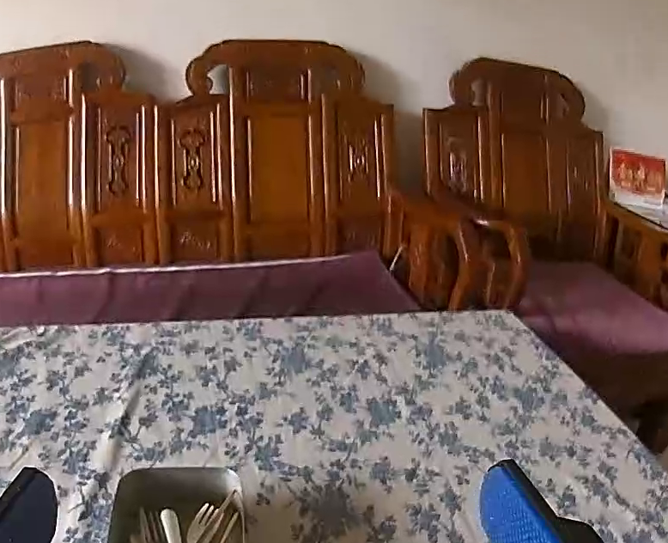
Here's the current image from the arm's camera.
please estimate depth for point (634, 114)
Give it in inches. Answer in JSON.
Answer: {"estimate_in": 69.1}
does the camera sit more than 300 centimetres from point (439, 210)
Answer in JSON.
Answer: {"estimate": false}
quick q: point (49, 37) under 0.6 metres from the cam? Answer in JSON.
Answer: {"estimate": false}
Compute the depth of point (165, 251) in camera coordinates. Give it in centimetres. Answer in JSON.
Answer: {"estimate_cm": 147.5}
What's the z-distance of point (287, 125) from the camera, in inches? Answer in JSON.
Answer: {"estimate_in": 59.1}
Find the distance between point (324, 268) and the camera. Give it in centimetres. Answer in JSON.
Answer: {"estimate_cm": 146.5}
